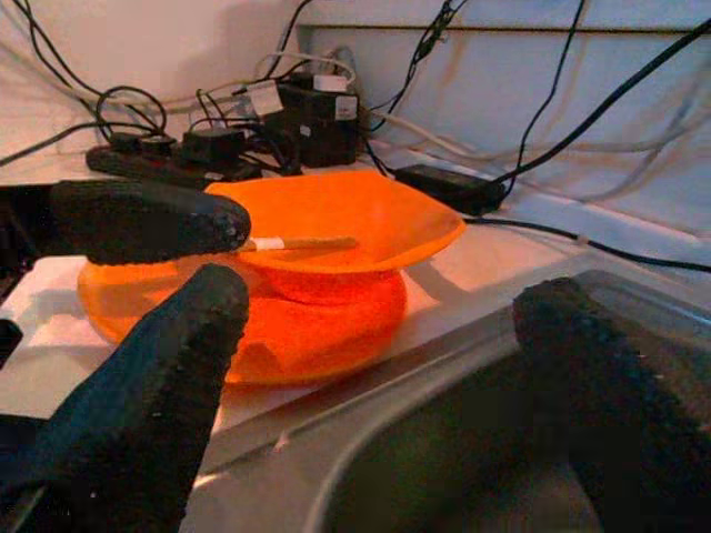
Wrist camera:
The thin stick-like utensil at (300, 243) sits 32.8cm from the camera.
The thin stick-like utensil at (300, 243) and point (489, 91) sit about 33.0cm from each other.
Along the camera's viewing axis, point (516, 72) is 48.3cm out.
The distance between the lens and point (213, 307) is 8.3cm.
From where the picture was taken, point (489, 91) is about 51.7cm away.
